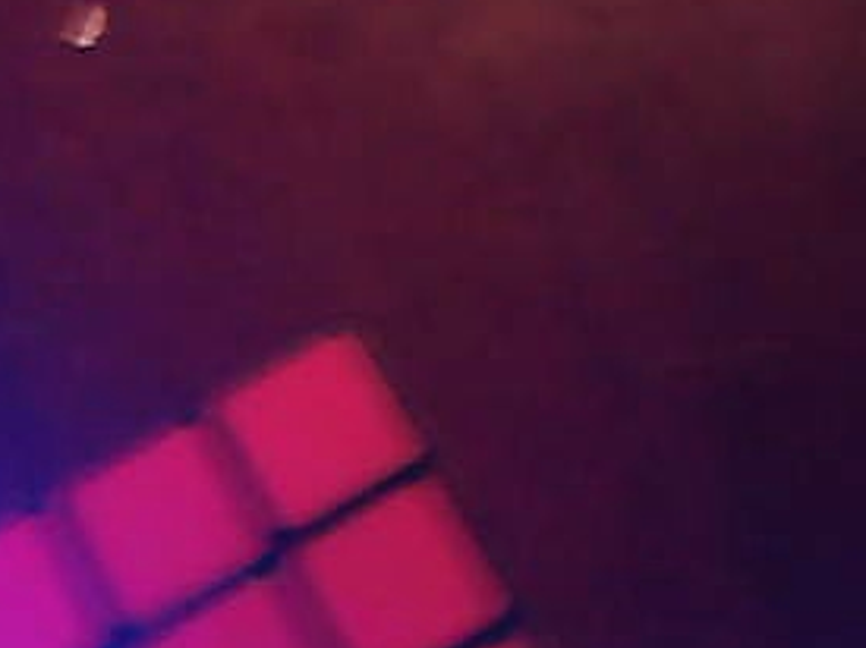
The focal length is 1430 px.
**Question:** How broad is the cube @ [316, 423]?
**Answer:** 1.7 cm

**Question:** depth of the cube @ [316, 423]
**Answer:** 16.0 cm

